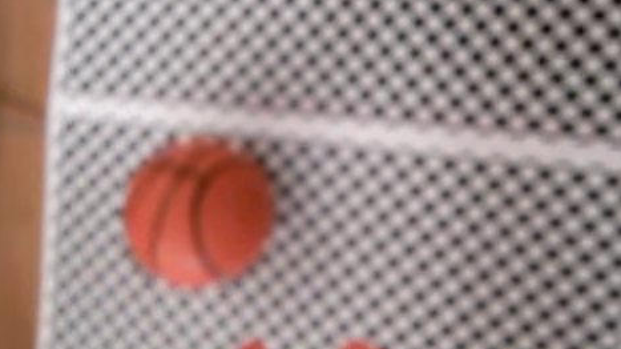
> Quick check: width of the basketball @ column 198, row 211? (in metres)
0.052 m
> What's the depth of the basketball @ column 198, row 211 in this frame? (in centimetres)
15.9 cm
